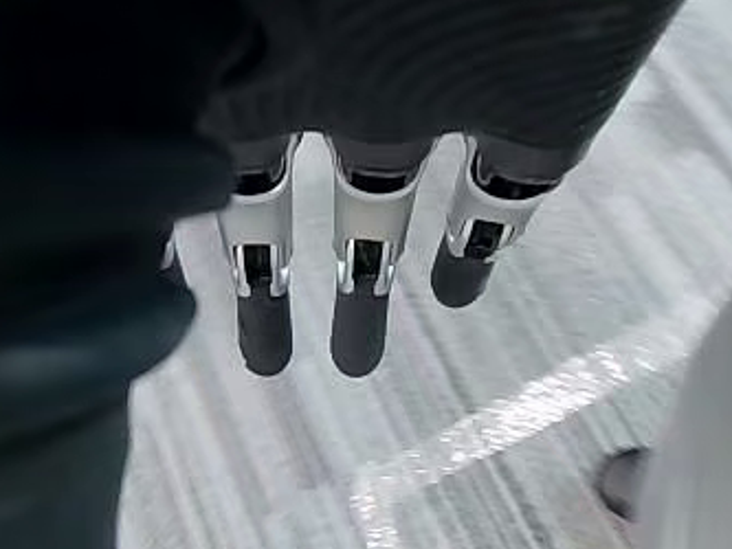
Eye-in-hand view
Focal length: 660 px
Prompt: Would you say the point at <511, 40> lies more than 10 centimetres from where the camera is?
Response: no

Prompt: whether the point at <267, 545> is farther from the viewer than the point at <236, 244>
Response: yes

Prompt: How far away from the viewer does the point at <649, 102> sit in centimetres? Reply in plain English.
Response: It's about 64 centimetres away.

